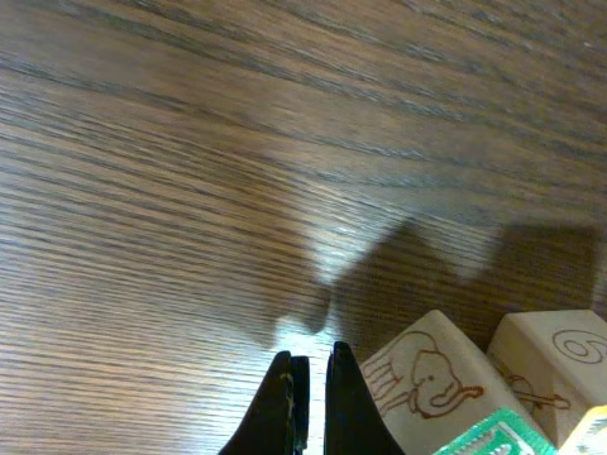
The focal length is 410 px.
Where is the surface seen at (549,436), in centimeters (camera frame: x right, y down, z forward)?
(5.5, 4.7, 9.2)

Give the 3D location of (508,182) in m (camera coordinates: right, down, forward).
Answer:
(0.047, -0.010, 0.094)

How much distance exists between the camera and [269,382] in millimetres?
77

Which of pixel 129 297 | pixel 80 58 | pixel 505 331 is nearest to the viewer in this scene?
pixel 80 58

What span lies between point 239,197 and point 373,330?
0.051 meters

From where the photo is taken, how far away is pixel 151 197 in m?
0.079

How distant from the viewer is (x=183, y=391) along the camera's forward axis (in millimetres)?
104

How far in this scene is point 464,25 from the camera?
75mm

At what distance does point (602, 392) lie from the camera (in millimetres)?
88

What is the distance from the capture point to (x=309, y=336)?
0.104 m

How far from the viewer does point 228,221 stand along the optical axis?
0.277 feet

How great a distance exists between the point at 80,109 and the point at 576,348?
0.121m

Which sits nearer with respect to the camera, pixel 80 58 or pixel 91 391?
pixel 80 58

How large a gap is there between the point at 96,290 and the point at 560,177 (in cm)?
10.7

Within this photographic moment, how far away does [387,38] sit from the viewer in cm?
7.4

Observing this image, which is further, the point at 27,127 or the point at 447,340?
the point at 447,340

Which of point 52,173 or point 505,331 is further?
point 505,331

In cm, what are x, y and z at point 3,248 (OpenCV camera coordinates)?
(-5.8, 0.4, 7.8)

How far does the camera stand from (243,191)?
0.082 m

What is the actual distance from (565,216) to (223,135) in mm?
86

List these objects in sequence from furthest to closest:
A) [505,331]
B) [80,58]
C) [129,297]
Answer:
[505,331]
[129,297]
[80,58]

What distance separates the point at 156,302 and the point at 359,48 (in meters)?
0.067

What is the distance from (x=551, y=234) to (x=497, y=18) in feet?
0.184
